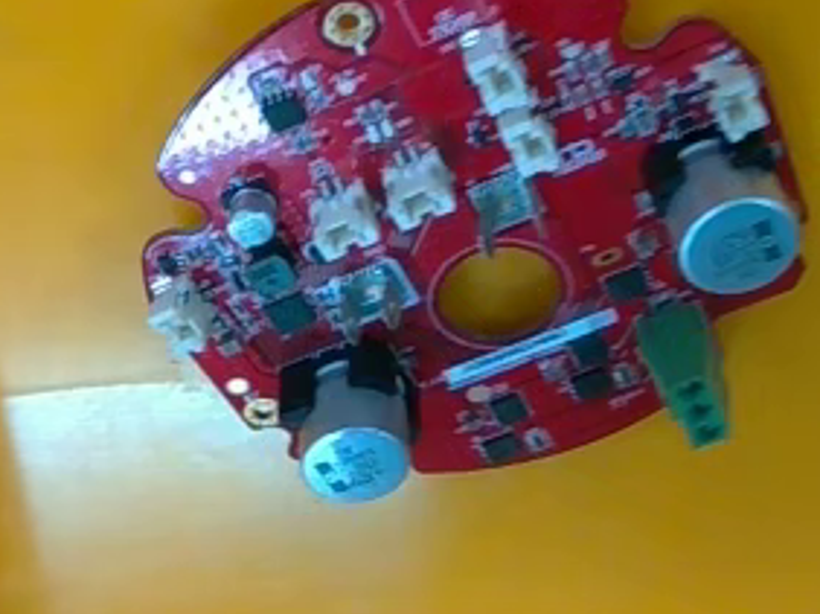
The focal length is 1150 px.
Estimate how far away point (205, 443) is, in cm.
19.2
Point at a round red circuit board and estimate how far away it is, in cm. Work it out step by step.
Position in the image: (475, 248)
Endpoints: (145, 273), (788, 169)
Apparent span = sqrt((788 - 145)^2 + (273 - 169)^2) = 651 px
Actual span: about 9.3 cm
Depth = focal length * actual span / apparent span = 1150 * 9.3 / 651 = 16.4 cm
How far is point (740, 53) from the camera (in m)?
0.150
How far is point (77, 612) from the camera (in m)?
0.210
